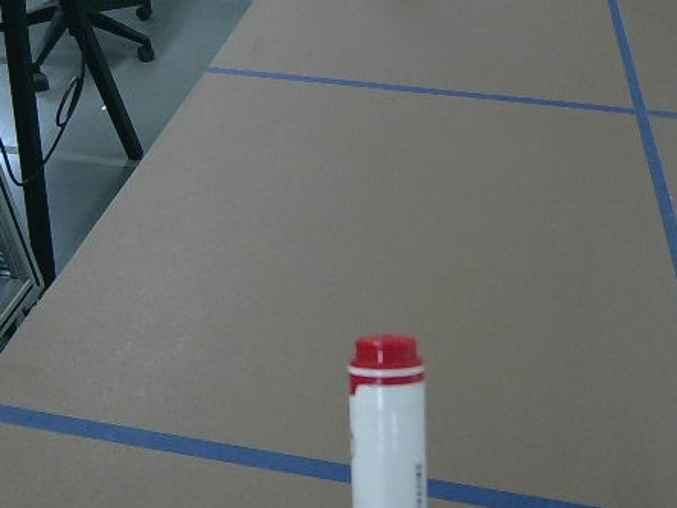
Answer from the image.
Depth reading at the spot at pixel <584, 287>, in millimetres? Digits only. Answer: 458
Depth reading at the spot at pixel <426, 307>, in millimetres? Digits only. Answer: 444
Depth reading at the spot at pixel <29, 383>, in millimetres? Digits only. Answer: 396
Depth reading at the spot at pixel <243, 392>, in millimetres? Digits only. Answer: 394
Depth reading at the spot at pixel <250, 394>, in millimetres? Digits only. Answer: 393
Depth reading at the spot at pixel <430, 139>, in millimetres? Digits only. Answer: 586
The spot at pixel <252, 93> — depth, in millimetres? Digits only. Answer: 638
